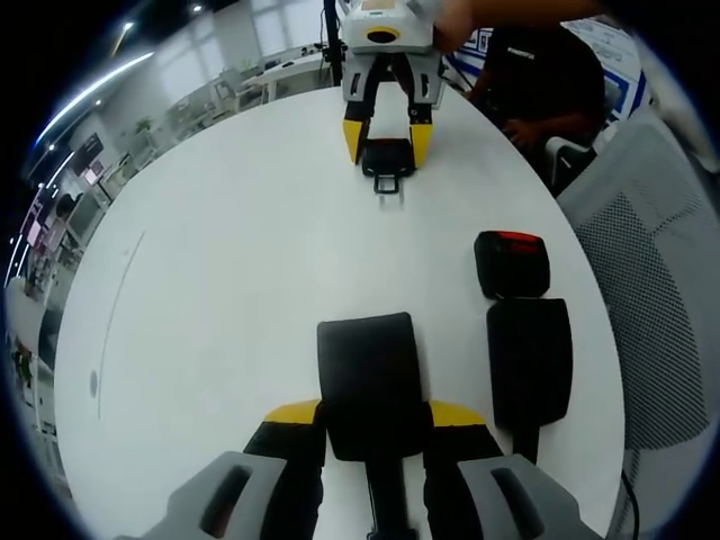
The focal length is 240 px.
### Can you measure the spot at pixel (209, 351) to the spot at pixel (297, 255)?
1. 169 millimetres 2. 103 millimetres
2

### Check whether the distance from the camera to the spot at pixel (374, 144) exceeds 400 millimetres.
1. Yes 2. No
2

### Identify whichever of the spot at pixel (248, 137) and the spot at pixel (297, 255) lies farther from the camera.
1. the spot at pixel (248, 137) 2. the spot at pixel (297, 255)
1

